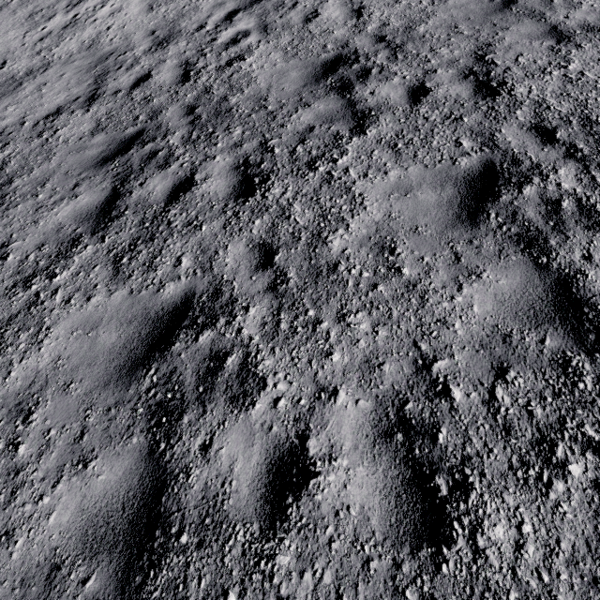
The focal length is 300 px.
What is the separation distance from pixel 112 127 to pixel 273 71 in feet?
11.0

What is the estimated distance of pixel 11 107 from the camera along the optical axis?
22.2 feet

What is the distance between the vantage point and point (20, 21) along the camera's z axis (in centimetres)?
877

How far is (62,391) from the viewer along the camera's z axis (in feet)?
9.99

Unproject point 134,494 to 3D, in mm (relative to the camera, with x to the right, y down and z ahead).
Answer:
(-1358, 1597, 2463)

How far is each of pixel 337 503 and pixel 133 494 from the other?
1668mm

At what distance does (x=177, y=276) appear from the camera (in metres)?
3.63

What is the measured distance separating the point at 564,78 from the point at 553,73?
0.20 m

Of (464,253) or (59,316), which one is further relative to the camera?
(59,316)

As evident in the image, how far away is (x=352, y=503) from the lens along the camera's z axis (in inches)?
87.9

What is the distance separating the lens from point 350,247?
3.51m

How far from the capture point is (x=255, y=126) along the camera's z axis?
16.7 feet

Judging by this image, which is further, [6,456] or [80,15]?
[80,15]

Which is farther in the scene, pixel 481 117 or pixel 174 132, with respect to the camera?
pixel 174 132

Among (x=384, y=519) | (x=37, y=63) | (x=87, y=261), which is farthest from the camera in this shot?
(x=37, y=63)

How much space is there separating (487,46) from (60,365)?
824 centimetres

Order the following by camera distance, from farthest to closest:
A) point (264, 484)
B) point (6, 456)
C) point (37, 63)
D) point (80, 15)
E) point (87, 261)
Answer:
point (80, 15) → point (37, 63) → point (87, 261) → point (6, 456) → point (264, 484)

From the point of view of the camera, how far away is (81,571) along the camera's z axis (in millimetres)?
2238

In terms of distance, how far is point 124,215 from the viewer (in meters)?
4.39

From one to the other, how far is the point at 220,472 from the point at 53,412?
1844mm

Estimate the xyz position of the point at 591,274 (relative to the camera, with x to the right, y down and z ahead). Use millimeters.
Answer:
(2860, -253, 2947)

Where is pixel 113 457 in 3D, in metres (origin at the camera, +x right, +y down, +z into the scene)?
(-1.64, 1.38, 2.64)

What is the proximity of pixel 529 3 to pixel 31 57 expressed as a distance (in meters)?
11.9
